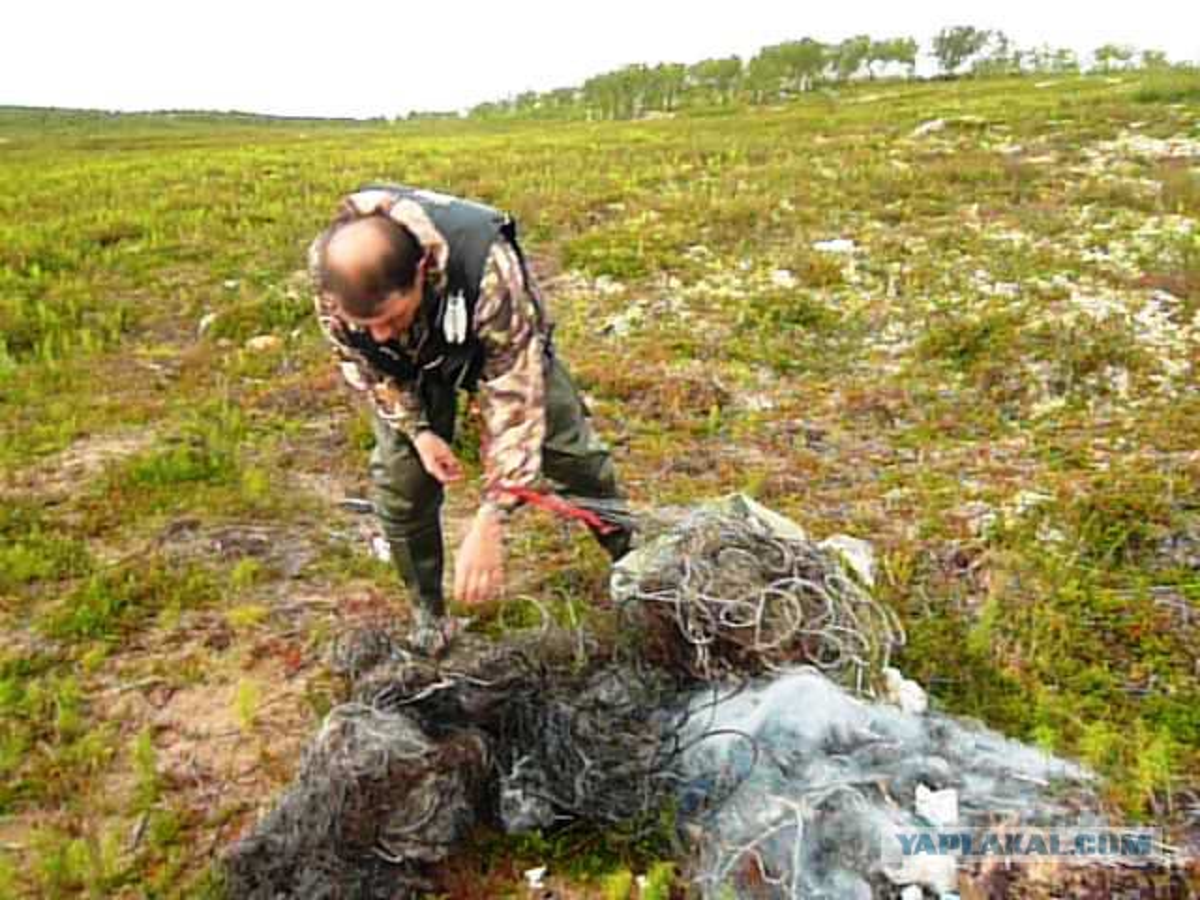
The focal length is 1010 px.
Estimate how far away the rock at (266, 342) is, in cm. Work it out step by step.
Edge pixels: (244, 346), (282, 341)
Physical span ≈ 28.9 cm
Span in the image = sqrt((282 - 244)^2 + (346 - 341)^2) = 38 px
Distance = focal length * physical span / span in the image = 1010 * 28.9 / 38 = 768.1 cm
